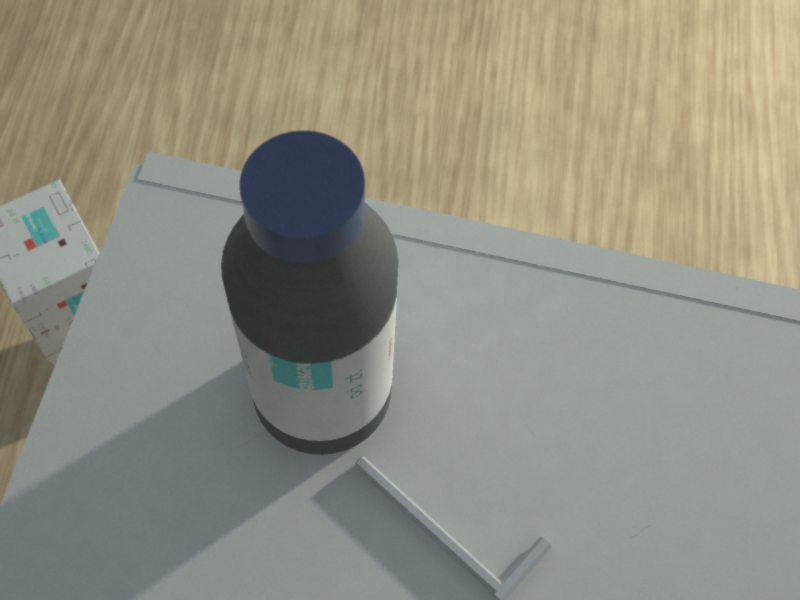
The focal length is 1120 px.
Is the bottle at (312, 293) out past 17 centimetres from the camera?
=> yep
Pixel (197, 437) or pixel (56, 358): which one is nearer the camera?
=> pixel (197, 437)
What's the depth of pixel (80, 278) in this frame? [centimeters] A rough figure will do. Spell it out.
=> seventy-five centimetres
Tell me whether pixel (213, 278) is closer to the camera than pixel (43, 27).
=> yep
